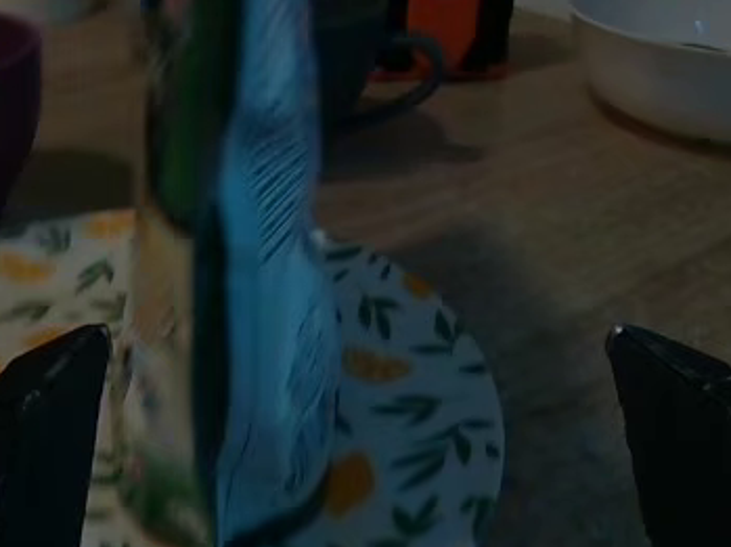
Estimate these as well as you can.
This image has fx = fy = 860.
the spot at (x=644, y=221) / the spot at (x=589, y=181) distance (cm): 3.7
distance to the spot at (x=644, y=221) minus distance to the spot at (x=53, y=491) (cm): 25.6
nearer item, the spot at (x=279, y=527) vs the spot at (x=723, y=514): spot at (x=723, y=514)
